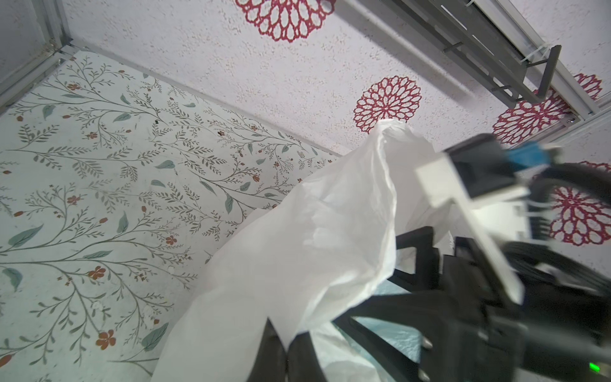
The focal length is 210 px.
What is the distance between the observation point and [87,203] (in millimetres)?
302

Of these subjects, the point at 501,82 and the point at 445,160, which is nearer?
the point at 445,160

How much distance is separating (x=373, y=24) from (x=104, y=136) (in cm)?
53.3

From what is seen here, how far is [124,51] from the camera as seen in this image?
1.489 ft

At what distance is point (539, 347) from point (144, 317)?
1.159 ft

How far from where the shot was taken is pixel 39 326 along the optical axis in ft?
0.75

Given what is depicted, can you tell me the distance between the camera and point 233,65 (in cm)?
48.3

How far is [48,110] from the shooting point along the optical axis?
0.34 metres

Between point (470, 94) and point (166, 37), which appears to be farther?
point (470, 94)

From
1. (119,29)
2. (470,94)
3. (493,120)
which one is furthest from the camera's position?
(493,120)

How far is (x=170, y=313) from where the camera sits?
28.5 centimetres

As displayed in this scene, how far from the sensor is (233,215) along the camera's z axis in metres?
0.40

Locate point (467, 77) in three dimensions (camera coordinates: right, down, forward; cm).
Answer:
(42.6, -24.8, 50.3)

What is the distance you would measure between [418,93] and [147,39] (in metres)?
0.63

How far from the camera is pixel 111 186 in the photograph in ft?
1.07

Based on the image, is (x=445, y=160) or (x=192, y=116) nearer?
(x=445, y=160)

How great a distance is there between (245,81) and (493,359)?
0.56m

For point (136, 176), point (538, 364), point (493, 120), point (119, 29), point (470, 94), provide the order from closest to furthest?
point (538, 364) < point (136, 176) < point (119, 29) < point (470, 94) < point (493, 120)

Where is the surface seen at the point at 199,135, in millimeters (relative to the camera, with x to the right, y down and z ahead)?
(-185, -107, 450)

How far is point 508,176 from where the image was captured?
11.2cm

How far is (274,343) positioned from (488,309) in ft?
0.38

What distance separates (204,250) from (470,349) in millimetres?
327

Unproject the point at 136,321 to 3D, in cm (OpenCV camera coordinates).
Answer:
(-18.7, 15.4, 26.6)
